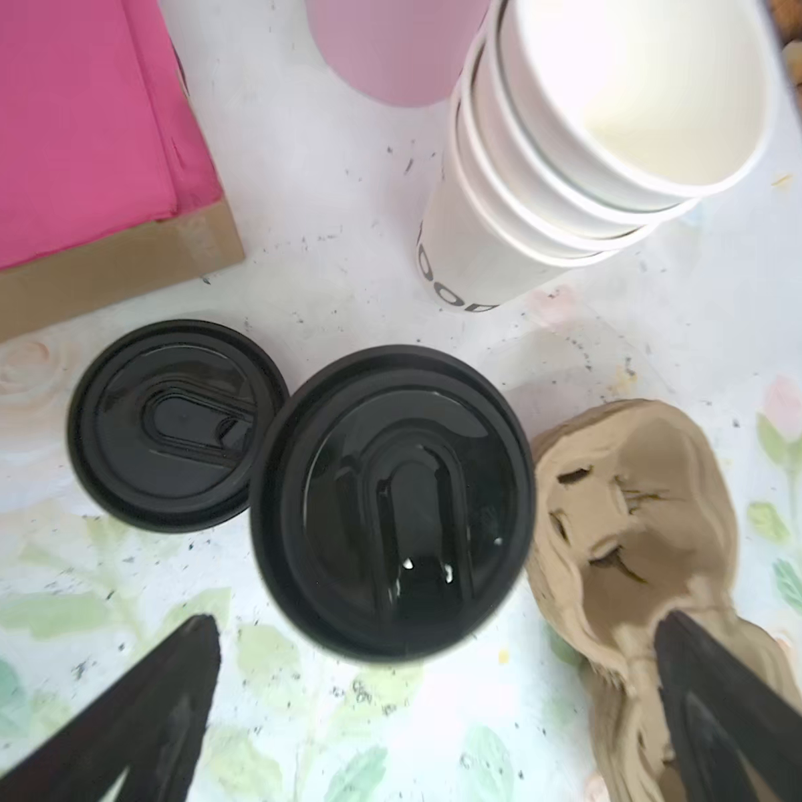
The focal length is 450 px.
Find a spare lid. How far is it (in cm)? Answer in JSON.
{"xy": [174, 424], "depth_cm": 19.2}
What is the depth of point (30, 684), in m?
0.195
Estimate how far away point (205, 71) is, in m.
0.250
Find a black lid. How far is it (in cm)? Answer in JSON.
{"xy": [389, 500], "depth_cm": 13.2}
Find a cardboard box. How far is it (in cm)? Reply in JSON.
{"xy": [23, 313], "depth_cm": 19.4}
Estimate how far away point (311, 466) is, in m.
0.131
